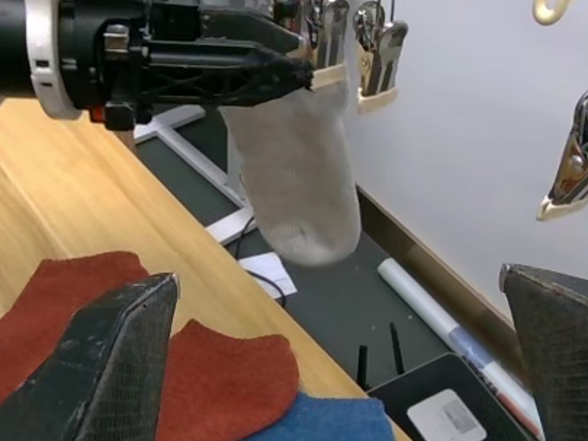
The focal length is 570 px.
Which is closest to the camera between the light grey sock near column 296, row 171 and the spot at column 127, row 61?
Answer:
The spot at column 127, row 61.
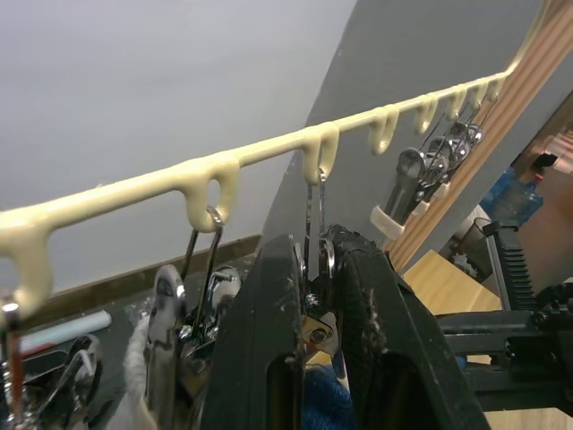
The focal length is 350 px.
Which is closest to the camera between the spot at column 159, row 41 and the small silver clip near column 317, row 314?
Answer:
The small silver clip near column 317, row 314.
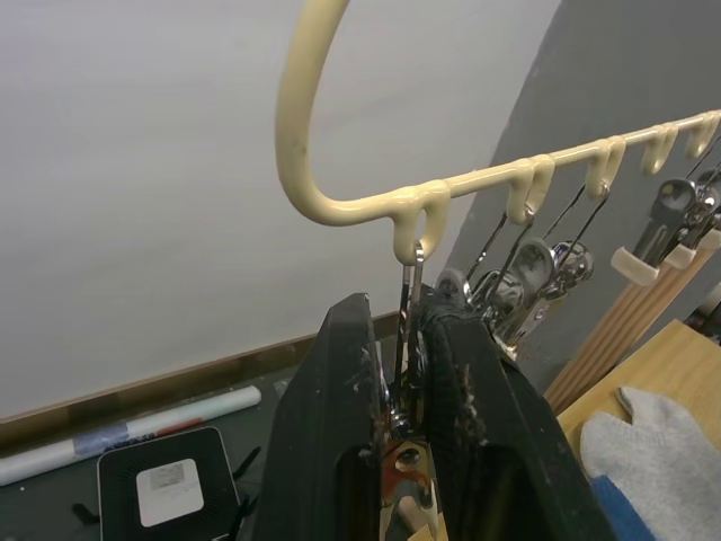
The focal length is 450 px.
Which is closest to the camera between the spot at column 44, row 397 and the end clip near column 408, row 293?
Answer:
The end clip near column 408, row 293.
